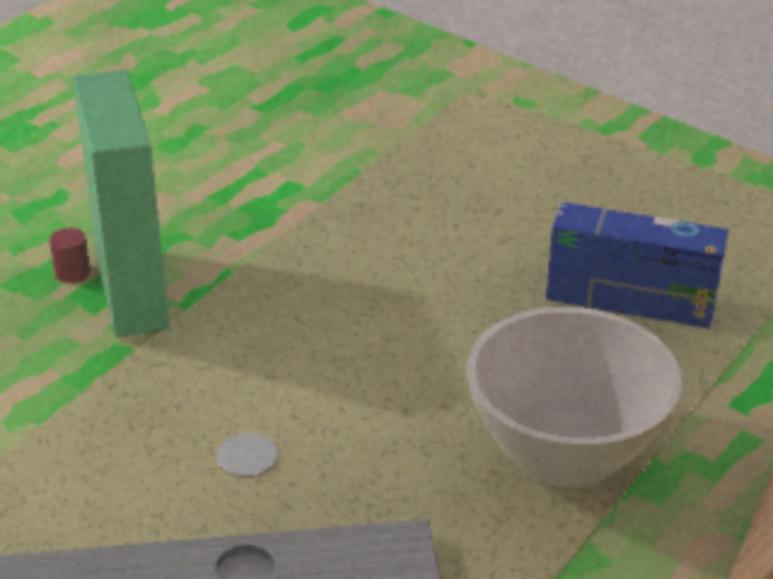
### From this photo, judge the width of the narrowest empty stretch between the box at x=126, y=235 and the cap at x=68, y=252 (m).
0.004

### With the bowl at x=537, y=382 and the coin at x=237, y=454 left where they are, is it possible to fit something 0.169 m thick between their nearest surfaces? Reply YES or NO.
NO

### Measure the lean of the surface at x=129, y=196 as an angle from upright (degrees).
0

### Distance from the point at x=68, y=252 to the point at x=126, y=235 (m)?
0.064

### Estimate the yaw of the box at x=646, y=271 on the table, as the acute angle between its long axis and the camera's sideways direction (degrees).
16

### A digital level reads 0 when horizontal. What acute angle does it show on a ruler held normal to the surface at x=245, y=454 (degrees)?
90

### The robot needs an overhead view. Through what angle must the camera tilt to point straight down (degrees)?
53

